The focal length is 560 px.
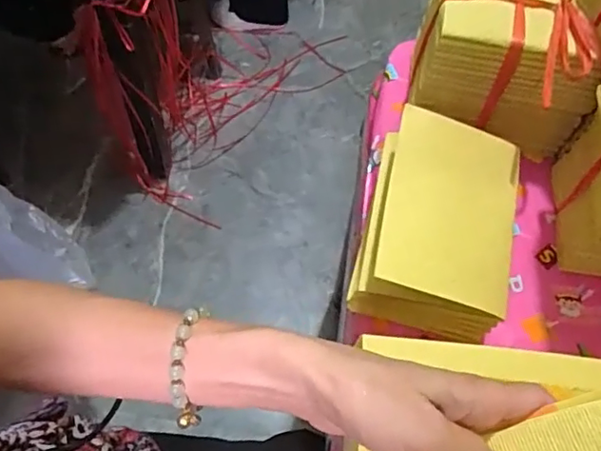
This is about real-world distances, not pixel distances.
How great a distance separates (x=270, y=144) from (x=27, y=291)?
3.923 feet

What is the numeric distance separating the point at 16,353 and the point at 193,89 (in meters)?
1.273

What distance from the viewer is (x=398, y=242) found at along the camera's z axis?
16.80 inches

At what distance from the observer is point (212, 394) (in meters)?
0.306

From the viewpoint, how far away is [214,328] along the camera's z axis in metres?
0.301

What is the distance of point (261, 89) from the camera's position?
5.153 feet

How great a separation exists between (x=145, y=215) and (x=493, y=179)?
3.506ft

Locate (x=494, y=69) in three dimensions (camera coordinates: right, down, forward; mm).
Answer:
(175, -140, 502)

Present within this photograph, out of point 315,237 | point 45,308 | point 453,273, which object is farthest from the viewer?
point 315,237

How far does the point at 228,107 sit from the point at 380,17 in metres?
0.553

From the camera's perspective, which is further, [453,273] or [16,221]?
[16,221]

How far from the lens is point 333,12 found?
1.723m

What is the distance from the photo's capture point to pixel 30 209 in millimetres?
803

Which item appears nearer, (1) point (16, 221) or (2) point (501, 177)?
(2) point (501, 177)

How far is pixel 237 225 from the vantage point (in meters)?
1.371

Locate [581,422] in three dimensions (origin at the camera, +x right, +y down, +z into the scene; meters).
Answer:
(0.139, 0.098, 0.276)

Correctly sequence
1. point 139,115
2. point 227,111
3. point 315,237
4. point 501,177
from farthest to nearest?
point 227,111 > point 315,237 > point 139,115 > point 501,177

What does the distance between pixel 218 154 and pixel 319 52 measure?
0.455 m

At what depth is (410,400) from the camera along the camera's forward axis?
0.260m

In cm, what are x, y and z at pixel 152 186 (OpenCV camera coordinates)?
(-36.7, -9.6, 138.1)

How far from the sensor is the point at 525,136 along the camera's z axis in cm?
56.5

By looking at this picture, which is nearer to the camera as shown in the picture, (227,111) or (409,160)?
(409,160)

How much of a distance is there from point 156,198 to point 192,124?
0.230m
